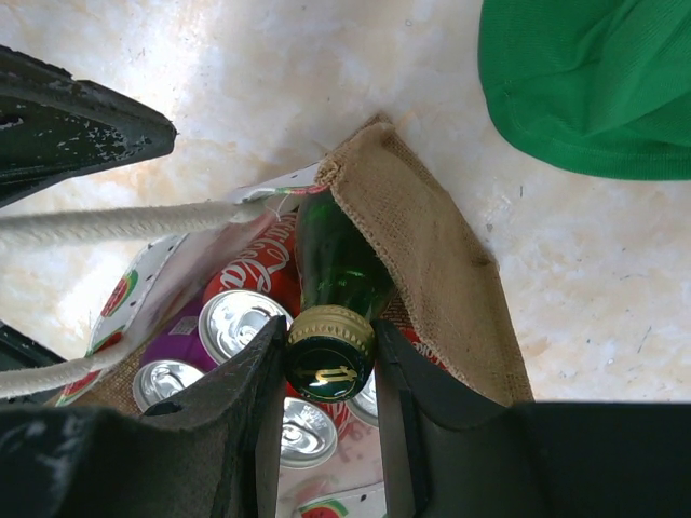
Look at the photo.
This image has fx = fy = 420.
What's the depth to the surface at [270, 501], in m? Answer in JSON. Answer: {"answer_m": 0.106}
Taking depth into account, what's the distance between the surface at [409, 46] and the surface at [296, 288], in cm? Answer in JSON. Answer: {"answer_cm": 16.3}
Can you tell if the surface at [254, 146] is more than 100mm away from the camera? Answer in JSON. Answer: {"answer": true}
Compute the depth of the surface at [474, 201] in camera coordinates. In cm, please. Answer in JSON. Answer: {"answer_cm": 28.8}
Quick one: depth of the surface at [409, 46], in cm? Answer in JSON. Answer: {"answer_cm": 25.5}
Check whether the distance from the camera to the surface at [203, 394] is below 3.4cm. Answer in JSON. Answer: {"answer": false}
